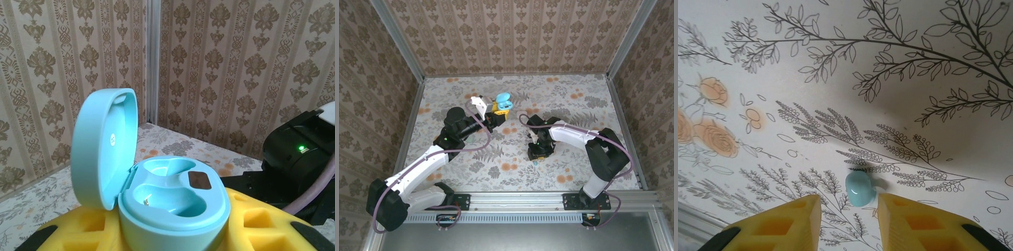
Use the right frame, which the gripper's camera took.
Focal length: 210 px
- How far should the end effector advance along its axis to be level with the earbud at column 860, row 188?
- 0.6 inches or so.
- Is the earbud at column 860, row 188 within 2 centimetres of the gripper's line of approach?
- Yes.
